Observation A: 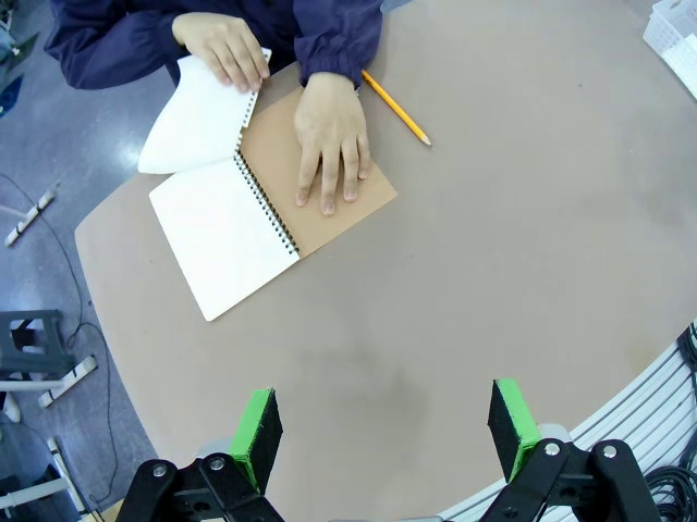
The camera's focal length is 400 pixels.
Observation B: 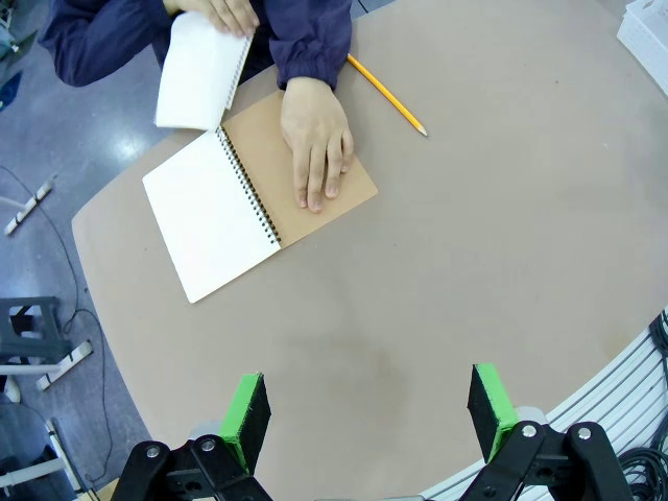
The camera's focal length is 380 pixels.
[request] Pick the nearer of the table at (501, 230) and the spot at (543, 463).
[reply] the spot at (543, 463)
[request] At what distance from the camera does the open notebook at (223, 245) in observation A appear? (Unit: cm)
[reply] approx. 47.2 cm
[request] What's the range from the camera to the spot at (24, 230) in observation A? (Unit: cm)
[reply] approx. 165.3 cm
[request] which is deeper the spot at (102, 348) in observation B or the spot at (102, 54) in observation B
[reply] the spot at (102, 348) in observation B
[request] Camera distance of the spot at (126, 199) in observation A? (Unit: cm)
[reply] approx. 51.6 cm
